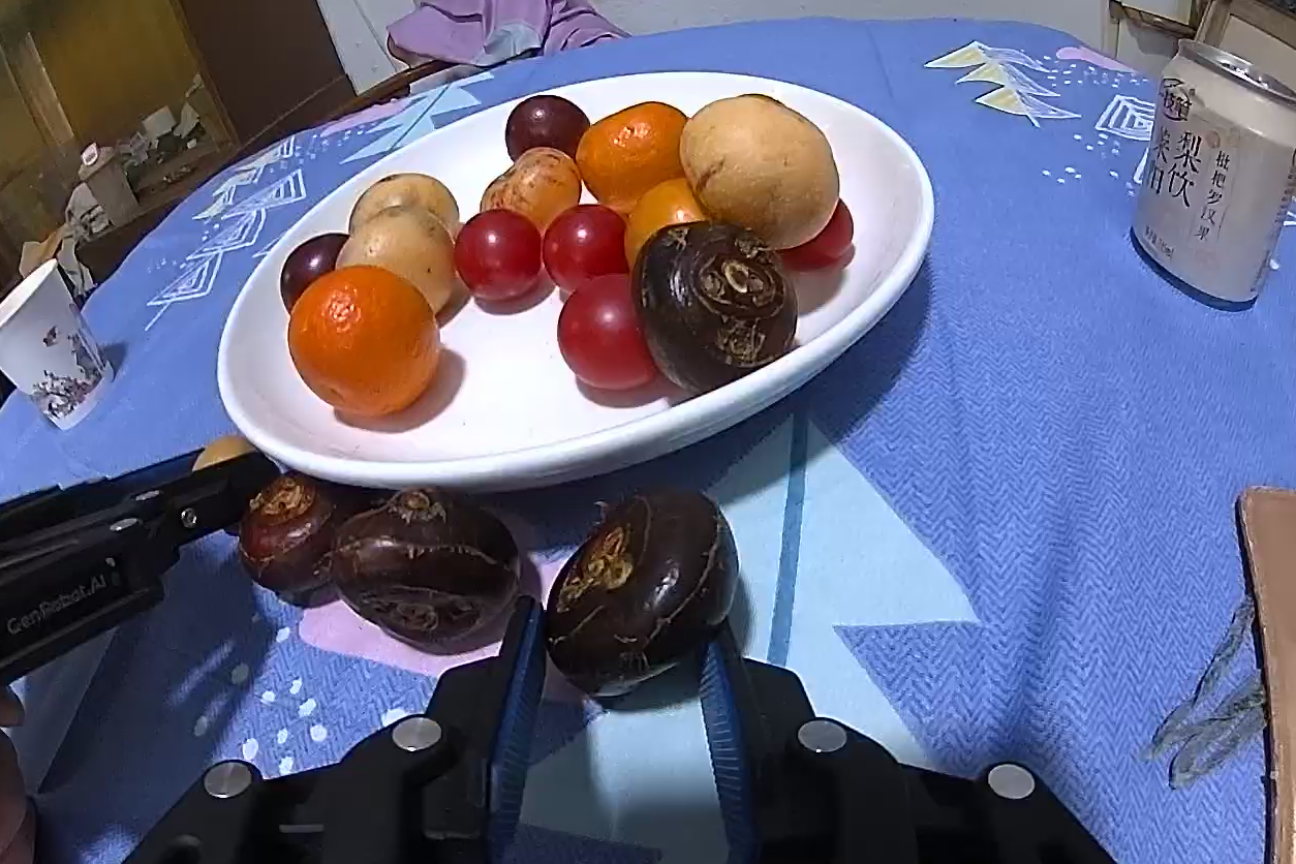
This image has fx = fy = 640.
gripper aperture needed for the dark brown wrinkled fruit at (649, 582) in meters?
0.028 m

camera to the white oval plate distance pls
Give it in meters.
0.178 m

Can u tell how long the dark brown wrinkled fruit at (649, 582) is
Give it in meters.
0.041 m

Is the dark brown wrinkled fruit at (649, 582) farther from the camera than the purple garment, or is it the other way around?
The purple garment

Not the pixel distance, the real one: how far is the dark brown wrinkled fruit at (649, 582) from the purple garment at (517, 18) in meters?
1.047 m

